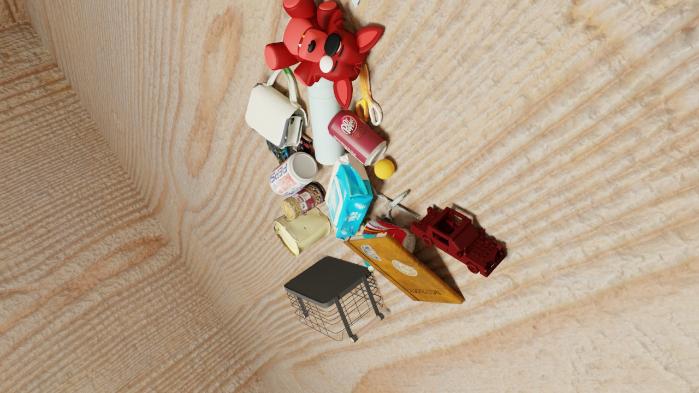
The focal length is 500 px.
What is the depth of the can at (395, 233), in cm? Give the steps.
Opposite edges: (364, 226), (415, 242)
Actual size across the line of sight ≈ 11.6 cm
Apparent size = √((415 - 364)² + (242 - 226)²) = 53 px
Depth = focal length × actual size / apparent size = 500 × 11.6 / 53 = 109.4 cm
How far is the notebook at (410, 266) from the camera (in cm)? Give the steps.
Opposite edges: (344, 241), (464, 300)
Actual size across the line of sight ≈ 28.3 cm
Apparent size = √((464 - 344)² + (300 - 241)²) = 134 px
Depth = focal length × actual size / apparent size = 500 × 28.3 / 134 = 105.6 cm
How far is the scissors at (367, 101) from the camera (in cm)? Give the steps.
Opposite edges: (360, 70), (378, 125)
Actual size across the line of sight ≈ 11.0 cm
Apparent size = √((378 - 360)² + (125 - 70)²) = 58 px
Depth = focal length × actual size / apparent size = 500 × 11.0 / 58 = 94.8 cm
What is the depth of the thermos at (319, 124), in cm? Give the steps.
Opposite edges: (322, 77), (329, 165)
Actual size across the line of sight ≈ 18.2 cm
Apparent size = √((329 - 322)² + (165 - 77)²) = 88 px
Depth = focal length × actual size / apparent size = 500 × 18.2 / 88 = 103.4 cm
